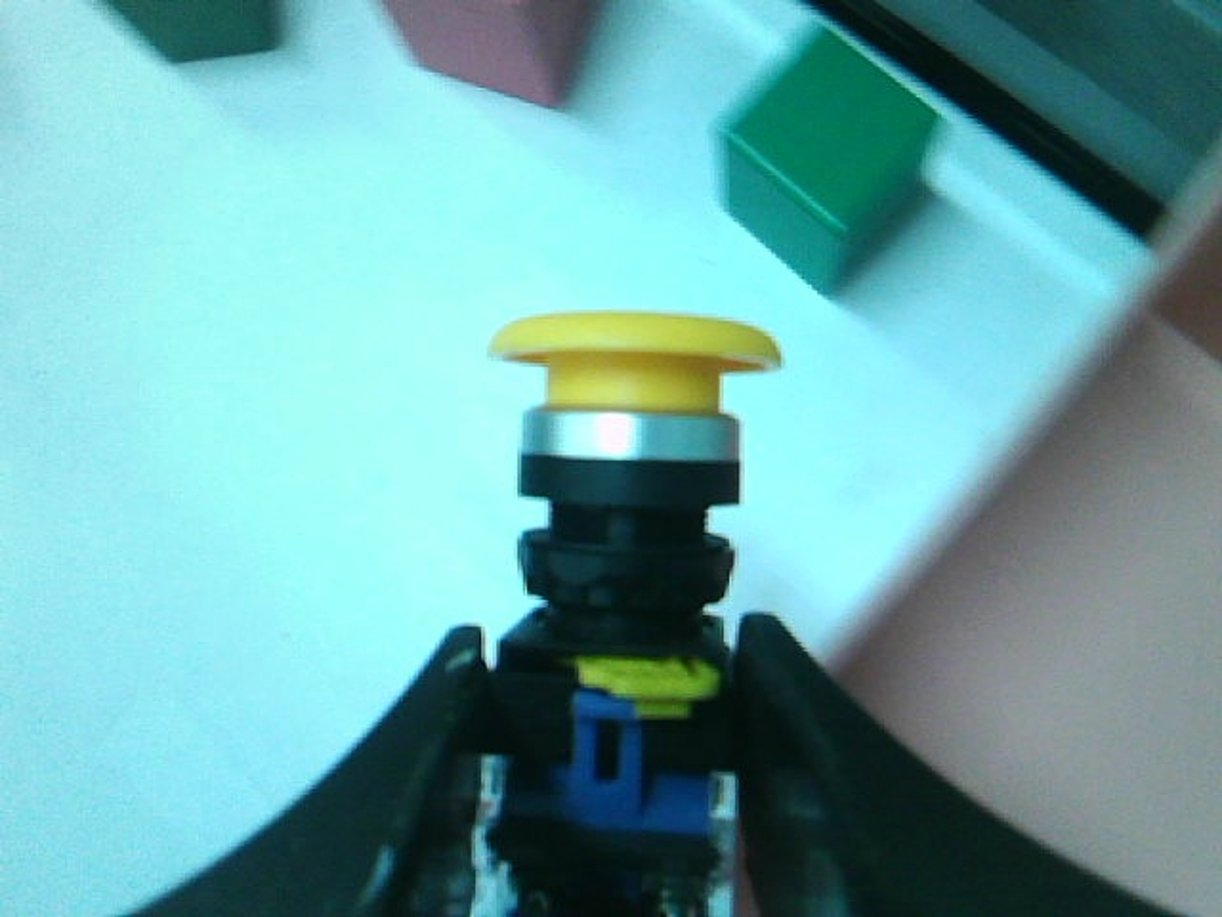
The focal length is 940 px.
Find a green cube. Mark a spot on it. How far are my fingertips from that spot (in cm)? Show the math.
Where the fingertips would meet: at (628, 694), depth ≈ 11.7 cm
Green cube: at (825, 148), depth ≈ 27.6 cm
Ahead = object depth - fingertip depth = 27.6 - 11.7 = 15.9 cm
Right of the fingertips ≈ 6.2 cm
Down from the fingertips ≈ -11.6 cm
Distance = √(ahead² + right² + down²) = √(15.9² + 6.2² + (-11.6)²) = 20.6 cm
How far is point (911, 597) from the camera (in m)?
0.293
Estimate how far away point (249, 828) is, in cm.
30.5
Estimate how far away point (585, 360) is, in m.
0.103
